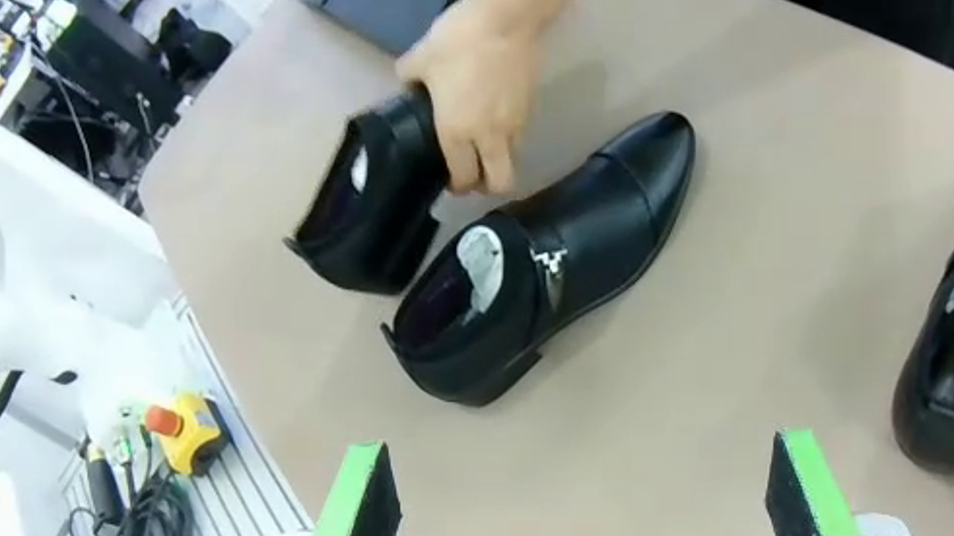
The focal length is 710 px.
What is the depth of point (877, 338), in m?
0.420
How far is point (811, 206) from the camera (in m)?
0.477
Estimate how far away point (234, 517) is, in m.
0.750
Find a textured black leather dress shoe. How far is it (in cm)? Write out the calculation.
Location: (366, 232)
Edges: (336, 285), (431, 102)
Apparent span = √((431 − 336)² + (285 − 102)²) = 206 px
Actual span ≈ 14.3 cm
Depth = focal length × actual span / apparent span = 710 × 14.3 / 206 = 49.3 cm
